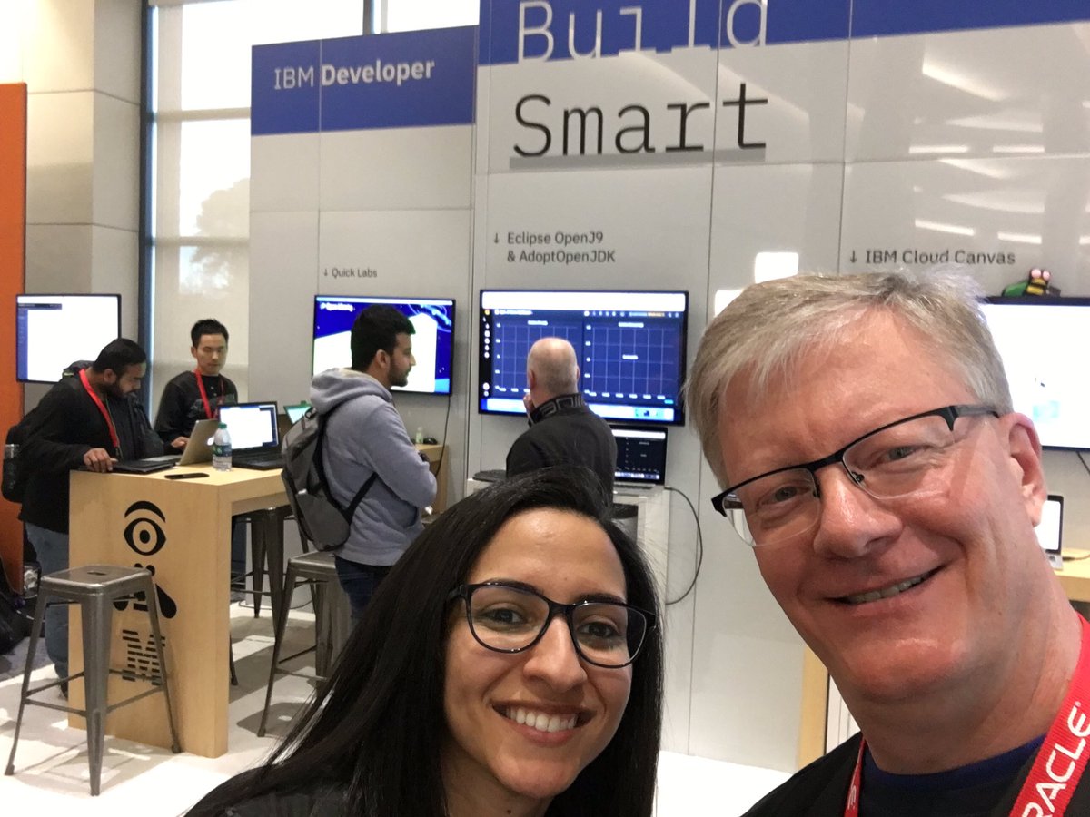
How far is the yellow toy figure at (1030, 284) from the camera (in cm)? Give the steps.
Edges: (1001, 293), (1060, 291)
Physical size ≈ 22.7 cm
Apparent size = √((1060 − 1001)² + (293 − 291)²) = 59 px
Focal length ≈ 890 px
Distance = focal length × physical size / apparent size = 890 × 22.7 / 59 = 342.4 cm
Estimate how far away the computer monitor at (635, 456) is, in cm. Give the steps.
Edges: (639, 427), (639, 484)
Physical size ≈ 25.7 cm
Apparent size = 484 − 427 = 57 px
Distance = focal length × physical size / apparent size = 890 × 25.7 / 57 = 401.3 cm
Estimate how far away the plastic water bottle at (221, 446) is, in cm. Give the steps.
Edges: (222, 422), (222, 470)
Physical size ≈ 22.6 cm
Apparent size = 470 − 422 = 48 px
Distance = focal length × physical size / apparent size = 890 × 22.6 / 48 = 419.0 cm
